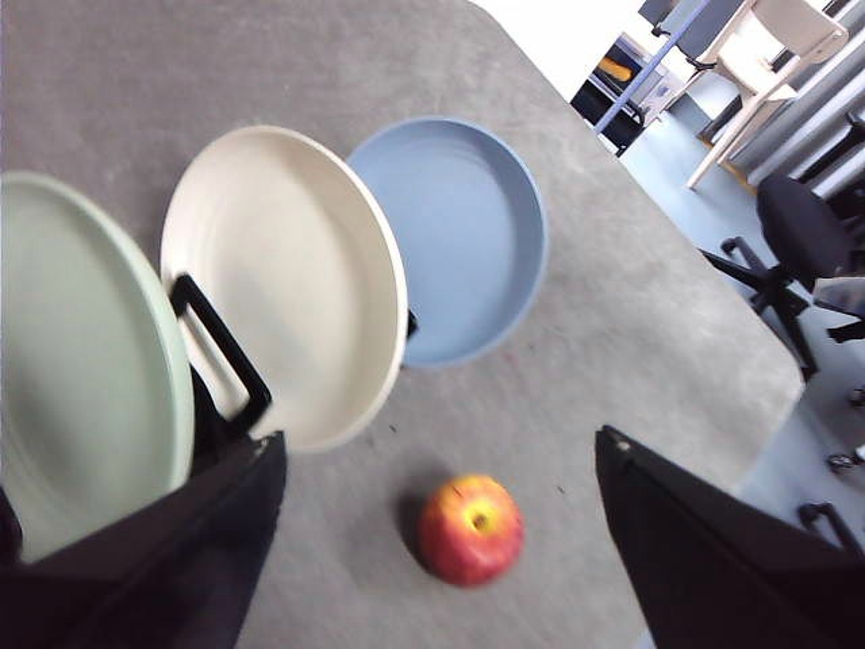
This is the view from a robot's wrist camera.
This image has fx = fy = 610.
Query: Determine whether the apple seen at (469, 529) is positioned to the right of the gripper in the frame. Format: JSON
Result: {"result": true}
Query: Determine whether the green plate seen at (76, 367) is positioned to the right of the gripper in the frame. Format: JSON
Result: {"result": false}
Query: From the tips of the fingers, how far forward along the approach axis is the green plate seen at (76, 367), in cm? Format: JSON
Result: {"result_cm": 18.7}
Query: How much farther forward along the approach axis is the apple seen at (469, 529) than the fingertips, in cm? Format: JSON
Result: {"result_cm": 23.1}
